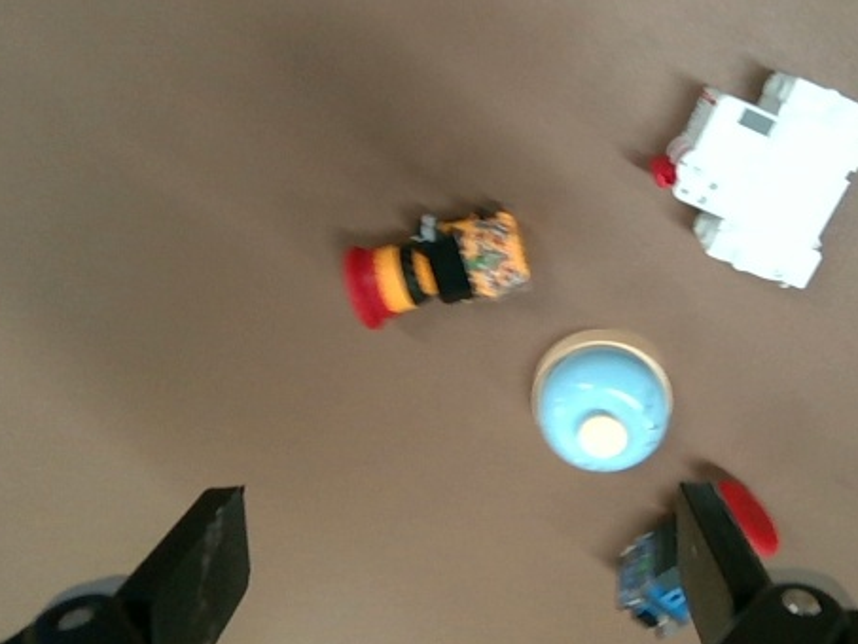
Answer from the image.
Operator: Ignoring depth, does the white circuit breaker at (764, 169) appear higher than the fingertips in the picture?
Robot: Yes
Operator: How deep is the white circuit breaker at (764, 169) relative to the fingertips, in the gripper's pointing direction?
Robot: 12.8 centimeters
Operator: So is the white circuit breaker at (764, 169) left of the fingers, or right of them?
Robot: Right
